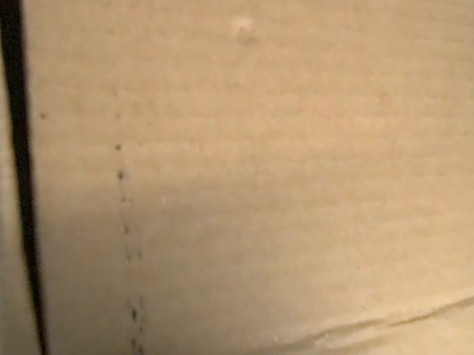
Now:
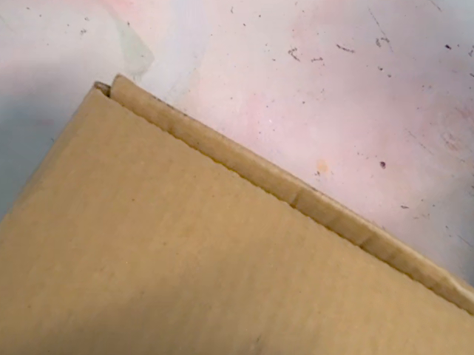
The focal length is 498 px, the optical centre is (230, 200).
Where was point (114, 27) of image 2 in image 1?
out of view
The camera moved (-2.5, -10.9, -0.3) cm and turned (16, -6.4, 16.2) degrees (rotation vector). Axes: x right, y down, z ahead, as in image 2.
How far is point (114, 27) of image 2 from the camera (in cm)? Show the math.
Same point in image 1: out of view, so can't triangulate
Depth ≈ 20.7 cm
